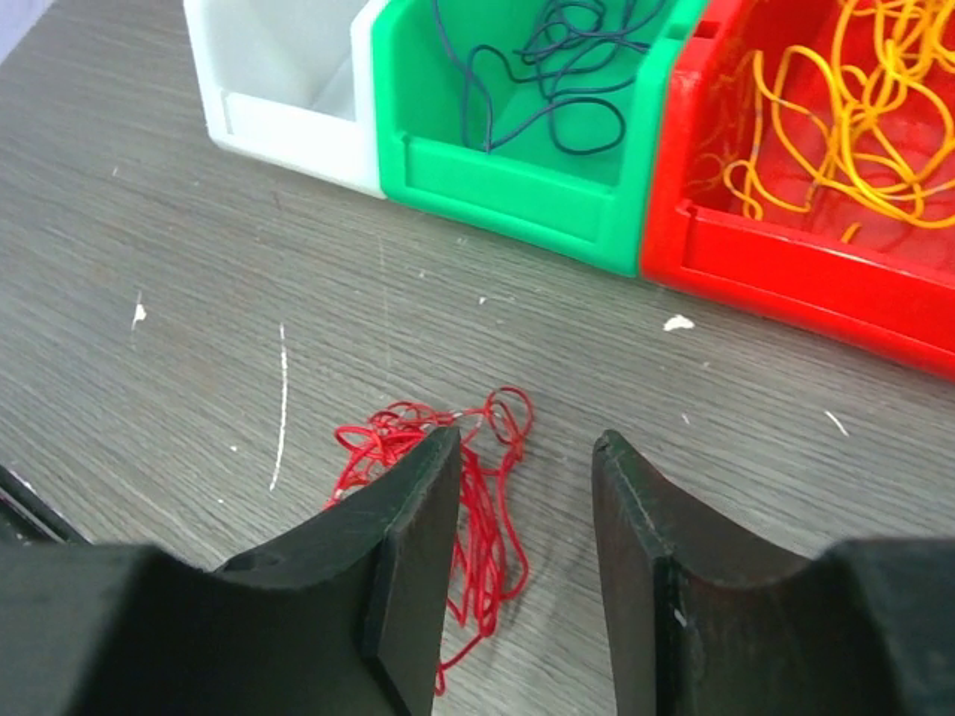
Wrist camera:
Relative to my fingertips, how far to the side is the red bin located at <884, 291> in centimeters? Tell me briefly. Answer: Probably 10.2 centimeters to the right.
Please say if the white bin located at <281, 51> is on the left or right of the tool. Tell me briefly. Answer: Going by the photo, left.
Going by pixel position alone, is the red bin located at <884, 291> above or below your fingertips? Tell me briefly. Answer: In the photo, the red bin located at <884, 291> is above the fingertips.
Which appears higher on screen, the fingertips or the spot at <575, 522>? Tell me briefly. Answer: In the photo, the fingertips appear higher than the spot at <575, 522>.
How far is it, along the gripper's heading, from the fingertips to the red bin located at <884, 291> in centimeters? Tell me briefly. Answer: Estimated 5.1 centimeters.
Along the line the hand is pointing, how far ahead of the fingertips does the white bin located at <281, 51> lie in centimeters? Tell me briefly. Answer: 25.7 centimeters ahead.
